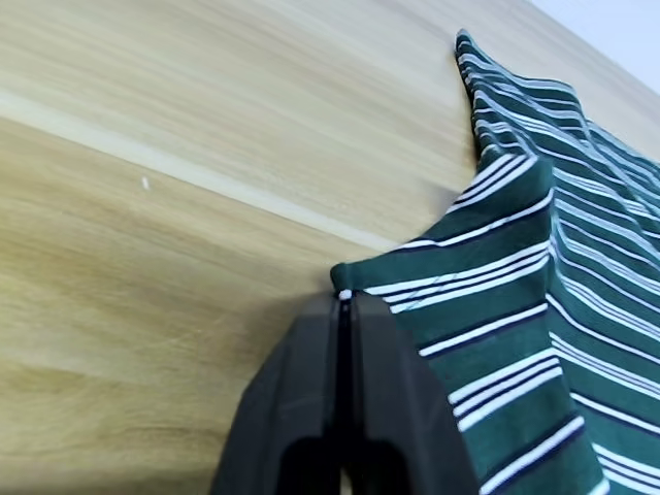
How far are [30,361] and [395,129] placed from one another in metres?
0.171

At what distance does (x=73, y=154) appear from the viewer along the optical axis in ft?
0.296

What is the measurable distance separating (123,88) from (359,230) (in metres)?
0.098

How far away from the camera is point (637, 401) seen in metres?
0.133

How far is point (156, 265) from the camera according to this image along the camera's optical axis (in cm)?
8.5

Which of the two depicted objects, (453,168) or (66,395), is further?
(453,168)

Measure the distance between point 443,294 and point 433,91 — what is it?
6.55 inches

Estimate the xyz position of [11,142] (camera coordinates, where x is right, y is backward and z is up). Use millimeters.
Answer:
(-89, -84, 35)

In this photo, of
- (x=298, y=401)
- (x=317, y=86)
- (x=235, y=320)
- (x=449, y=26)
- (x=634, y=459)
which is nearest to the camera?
(x=298, y=401)

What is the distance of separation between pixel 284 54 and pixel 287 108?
1.78 inches

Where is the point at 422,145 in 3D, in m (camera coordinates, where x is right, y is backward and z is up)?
(0.047, -0.171, 0.067)

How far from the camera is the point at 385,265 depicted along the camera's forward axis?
11.0 centimetres

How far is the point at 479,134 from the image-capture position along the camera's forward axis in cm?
19.7

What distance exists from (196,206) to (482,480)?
0.112m

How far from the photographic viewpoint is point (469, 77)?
0.773ft

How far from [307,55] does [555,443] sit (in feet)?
0.672

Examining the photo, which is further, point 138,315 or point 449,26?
point 449,26

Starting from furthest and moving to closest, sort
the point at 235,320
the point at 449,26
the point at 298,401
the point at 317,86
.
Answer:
the point at 449,26 > the point at 317,86 > the point at 235,320 > the point at 298,401

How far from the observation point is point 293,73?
15.8cm

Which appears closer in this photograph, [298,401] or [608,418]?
[298,401]

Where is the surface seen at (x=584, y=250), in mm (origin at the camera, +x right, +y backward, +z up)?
(137, -173, 10)

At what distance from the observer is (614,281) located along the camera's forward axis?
170 millimetres

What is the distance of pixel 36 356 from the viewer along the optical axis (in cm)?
6.5
